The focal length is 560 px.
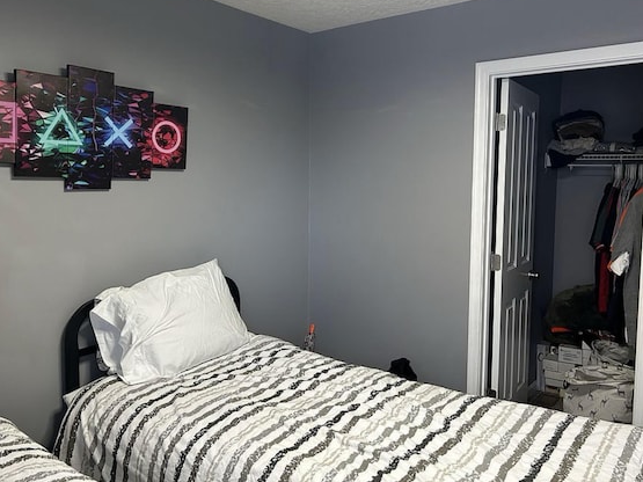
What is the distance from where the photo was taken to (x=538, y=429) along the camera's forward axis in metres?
1.97

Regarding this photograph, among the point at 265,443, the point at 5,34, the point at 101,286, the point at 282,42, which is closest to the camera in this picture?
the point at 265,443

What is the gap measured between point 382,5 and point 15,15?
1817 millimetres

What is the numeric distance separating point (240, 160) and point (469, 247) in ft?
4.56

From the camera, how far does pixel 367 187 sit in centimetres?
349

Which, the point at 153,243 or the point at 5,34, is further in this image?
the point at 153,243

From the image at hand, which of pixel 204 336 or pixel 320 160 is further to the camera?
pixel 320 160

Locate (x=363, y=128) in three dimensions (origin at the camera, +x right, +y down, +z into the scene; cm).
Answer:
(26, -70, 348)

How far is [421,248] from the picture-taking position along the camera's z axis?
130 inches

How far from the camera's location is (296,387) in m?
2.31

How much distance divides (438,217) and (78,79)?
198 cm

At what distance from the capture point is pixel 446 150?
3165 mm

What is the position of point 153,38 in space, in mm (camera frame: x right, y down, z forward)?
(-817, -983, 2720)

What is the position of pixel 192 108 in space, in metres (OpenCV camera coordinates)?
(-0.68, -0.70, 2.95)

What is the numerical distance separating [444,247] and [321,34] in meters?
1.59

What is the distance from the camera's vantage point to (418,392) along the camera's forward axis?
91.2 inches

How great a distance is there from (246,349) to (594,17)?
2281 millimetres

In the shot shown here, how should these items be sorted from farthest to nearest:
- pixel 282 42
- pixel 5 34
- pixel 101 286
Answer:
1. pixel 282 42
2. pixel 101 286
3. pixel 5 34

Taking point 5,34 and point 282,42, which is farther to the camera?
point 282,42

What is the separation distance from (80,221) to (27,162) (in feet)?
1.12

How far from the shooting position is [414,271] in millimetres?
3341

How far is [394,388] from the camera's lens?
2.35 metres

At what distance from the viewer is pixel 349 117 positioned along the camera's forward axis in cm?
353
